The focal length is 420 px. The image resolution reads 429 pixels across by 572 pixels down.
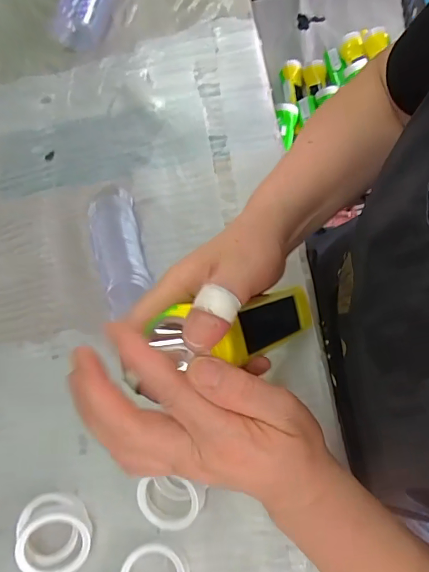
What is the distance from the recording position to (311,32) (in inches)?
36.77

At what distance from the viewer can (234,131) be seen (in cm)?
44.9

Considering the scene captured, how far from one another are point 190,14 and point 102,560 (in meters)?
0.554

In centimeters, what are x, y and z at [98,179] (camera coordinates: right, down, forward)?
(-10.9, -10.5, 45.5)

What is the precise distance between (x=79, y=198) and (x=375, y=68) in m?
0.300

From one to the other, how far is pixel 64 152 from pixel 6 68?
11.0cm

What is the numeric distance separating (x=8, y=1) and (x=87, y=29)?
92 millimetres

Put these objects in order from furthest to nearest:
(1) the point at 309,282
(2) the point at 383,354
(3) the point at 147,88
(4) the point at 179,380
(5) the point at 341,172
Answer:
1. (3) the point at 147,88
2. (1) the point at 309,282
3. (5) the point at 341,172
4. (2) the point at 383,354
5. (4) the point at 179,380

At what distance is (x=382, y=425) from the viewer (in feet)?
0.821

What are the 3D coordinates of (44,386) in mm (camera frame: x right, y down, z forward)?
(-145, 91, 396)

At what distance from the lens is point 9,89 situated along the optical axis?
0.484 metres

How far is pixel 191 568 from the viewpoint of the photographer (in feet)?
1.082

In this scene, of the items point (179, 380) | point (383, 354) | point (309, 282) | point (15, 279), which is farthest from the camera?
point (15, 279)

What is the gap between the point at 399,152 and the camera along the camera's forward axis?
0.837 ft

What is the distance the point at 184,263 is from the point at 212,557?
0.244m

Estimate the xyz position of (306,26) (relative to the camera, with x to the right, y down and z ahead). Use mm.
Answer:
(211, -563, 935)

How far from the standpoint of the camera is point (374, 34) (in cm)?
81.7

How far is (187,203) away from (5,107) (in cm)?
21.3

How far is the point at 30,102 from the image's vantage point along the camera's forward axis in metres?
0.480

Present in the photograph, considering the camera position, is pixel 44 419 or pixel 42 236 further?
pixel 42 236

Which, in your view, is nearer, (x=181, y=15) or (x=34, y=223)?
(x=34, y=223)

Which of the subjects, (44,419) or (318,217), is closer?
(318,217)

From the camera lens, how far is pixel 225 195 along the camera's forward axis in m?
0.426
